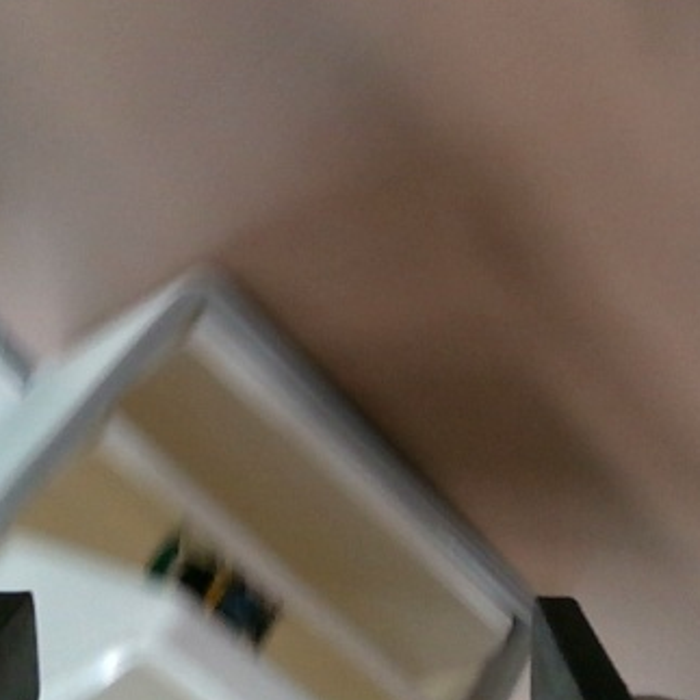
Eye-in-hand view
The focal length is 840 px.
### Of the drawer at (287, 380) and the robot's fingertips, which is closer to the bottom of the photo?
The robot's fingertips.

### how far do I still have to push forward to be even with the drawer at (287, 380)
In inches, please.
10 in.

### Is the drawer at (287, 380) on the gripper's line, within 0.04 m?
Yep.

